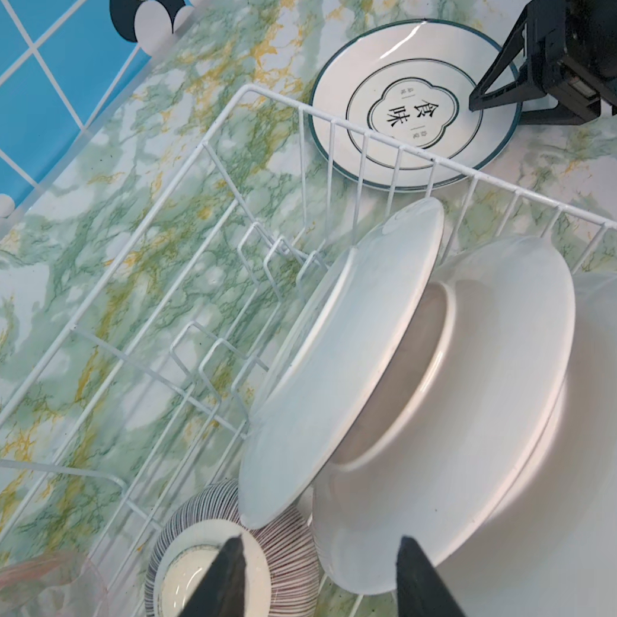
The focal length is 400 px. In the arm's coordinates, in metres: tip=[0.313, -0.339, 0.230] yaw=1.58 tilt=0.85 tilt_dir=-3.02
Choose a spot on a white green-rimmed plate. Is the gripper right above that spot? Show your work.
White green-rimmed plate: at (397, 80)
Going straight down, the gripper lands at: (341, 528)
Offset right in the image: about 0.061 m
Offset up in the image: about 0.383 m
Image right, in the arm's axes = (cos(yaw), sin(yaw)) = (cos(1.58), sin(1.58)) = (-0.009, 1.000)
Image up, in the arm's axes = (-sin(yaw), cos(yaw)) = (-1.000, -0.009)
Move = offset right * image right + offset up * image up = 0.061 * (-0.009, 1.000) + 0.383 * (-1.000, -0.009) = (-0.384, 0.058) m
Target = tip + move = (0.313, -0.339) + (-0.384, 0.058) = (-0.071, -0.281) m
Length of the move = sqrt((-0.384)^2 + 0.058^2) = 0.388 m
Lined up (within 0.02 m)? 0.388 >= 0.02, so no
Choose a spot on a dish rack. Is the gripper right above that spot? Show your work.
Dish rack: at (290, 216)
Going straight down, the gripper lands at: (341, 528)
Offset right in the image: about -0.049 m
Offset up in the image: about 0.250 m
Image right, in the arm's axes = (cos(yaw), sin(yaw)) = (cos(1.58), sin(1.58)) = (-0.009, 1.000)
Image up, in the arm's axes = (-sin(yaw), cos(yaw)) = (-1.000, -0.009)
Move = offset right * image right + offset up * image up = -0.049 * (-0.009, 1.000) + 0.250 * (-1.000, -0.009) = (-0.250, -0.051) m
Target = tip + move = (0.313, -0.339) + (-0.250, -0.051) = (0.063, -0.390) m
Length of the move = sqrt((-0.250)^2 + (-0.051)^2) = 0.255 m
Lined up (within 0.02 m)? 0.255 >= 0.02, so no
